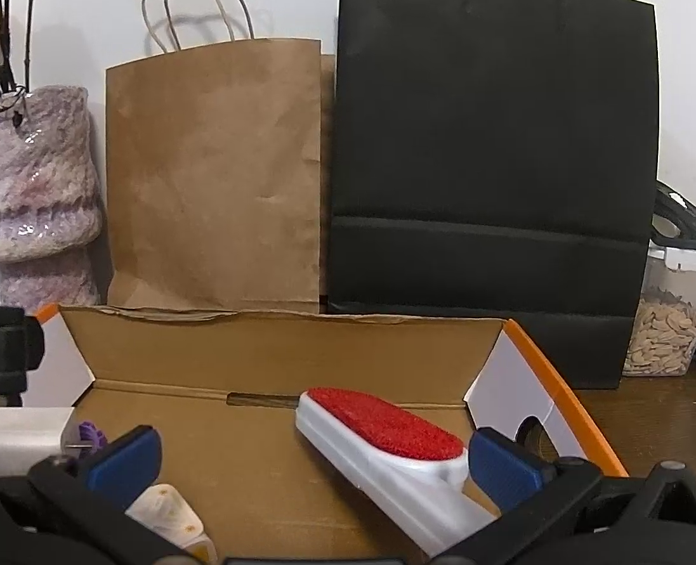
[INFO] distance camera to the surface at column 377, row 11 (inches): 11.3
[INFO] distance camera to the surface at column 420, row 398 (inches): 12.6
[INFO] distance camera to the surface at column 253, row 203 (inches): 14.1
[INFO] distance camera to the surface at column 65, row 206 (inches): 13.5
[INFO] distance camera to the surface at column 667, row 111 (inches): 15.5
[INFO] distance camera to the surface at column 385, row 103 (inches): 12.0
